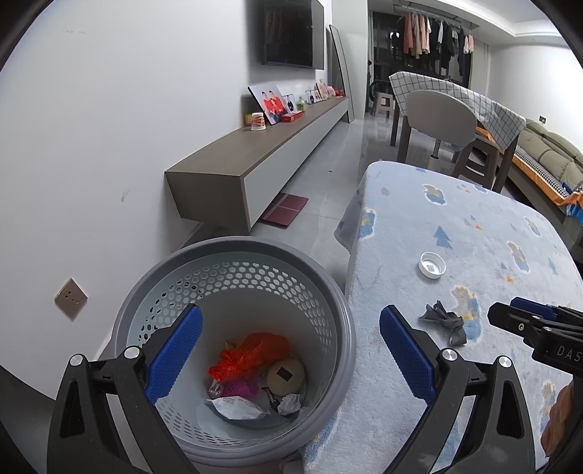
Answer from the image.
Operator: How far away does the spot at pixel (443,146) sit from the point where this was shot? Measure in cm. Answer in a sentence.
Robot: Its depth is about 219.0cm.
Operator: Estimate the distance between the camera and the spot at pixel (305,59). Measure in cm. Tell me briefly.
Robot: 140.7cm from the camera.
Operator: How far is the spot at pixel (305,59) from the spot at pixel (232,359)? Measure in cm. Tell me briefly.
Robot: About 196.1cm apart.
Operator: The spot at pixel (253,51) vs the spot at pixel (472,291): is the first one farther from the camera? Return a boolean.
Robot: True
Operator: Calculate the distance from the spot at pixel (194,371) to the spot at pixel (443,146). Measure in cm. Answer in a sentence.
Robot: That's roughly 309.0cm.
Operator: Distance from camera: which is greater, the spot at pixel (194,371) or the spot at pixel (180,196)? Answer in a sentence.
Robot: The spot at pixel (180,196) is deeper.
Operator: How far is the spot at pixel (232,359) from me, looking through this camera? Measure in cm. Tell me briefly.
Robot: Around 33.0cm.
